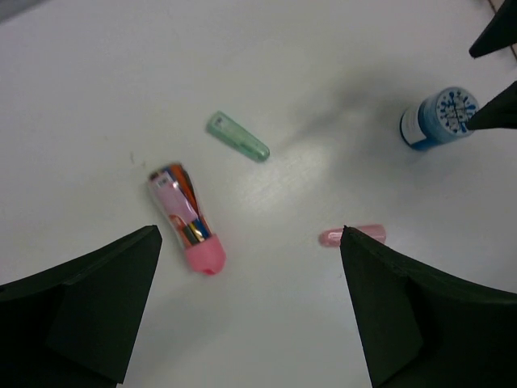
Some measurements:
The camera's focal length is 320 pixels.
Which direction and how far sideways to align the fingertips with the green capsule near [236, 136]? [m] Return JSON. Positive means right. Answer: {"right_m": -0.022}
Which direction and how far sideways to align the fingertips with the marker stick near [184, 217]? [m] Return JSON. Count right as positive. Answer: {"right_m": -0.076}
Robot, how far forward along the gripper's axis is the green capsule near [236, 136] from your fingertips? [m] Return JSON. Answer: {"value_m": 0.222}
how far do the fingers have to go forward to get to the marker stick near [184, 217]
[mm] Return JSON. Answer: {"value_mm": 122}
